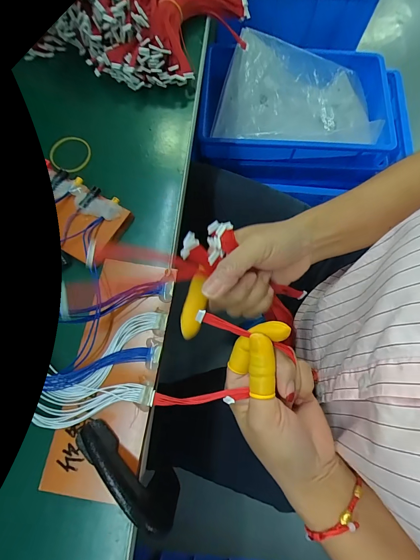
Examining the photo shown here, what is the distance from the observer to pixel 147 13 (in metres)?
0.360

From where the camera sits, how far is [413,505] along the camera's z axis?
6.39 inches

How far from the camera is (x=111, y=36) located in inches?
14.45

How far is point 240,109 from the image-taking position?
0.696 m

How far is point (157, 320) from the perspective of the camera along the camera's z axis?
269 millimetres

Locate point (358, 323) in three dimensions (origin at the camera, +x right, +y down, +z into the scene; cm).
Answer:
(13.0, 3.8, 25.8)

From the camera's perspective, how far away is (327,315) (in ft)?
1.033

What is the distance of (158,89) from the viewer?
0.377 meters

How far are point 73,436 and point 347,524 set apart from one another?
22.4 centimetres

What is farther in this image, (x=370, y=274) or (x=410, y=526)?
(x=370, y=274)

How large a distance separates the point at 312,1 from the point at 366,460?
1210mm

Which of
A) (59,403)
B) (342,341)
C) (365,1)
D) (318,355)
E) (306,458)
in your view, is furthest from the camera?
(365,1)

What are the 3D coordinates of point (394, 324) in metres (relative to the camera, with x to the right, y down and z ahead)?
(0.125, 0.030, 0.201)

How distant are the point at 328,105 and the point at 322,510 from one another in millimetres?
819

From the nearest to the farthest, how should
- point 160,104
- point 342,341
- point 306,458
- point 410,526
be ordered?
point 410,526, point 306,458, point 342,341, point 160,104

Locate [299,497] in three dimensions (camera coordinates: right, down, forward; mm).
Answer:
(70, 170, 232)

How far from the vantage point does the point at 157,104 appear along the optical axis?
0.384 meters

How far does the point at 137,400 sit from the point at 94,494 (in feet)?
0.244

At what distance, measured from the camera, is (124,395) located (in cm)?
25.1

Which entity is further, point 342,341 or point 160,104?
point 160,104

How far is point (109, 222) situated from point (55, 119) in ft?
0.995

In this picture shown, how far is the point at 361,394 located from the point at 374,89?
32.63 inches

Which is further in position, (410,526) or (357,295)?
(357,295)
